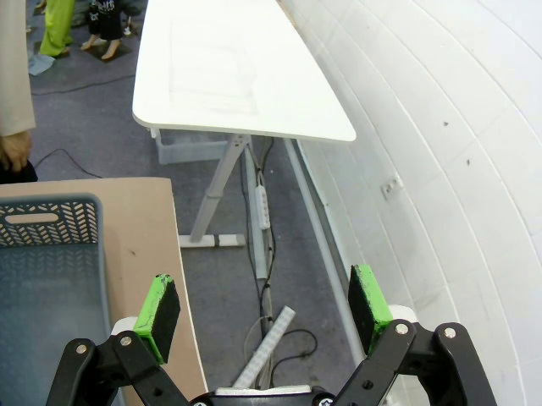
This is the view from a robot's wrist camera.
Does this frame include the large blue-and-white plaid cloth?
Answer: No
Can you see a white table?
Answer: Yes
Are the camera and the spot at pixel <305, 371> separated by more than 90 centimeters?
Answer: Yes
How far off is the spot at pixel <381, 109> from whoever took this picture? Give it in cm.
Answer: 129
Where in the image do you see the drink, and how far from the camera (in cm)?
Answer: Not in the image
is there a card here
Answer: No
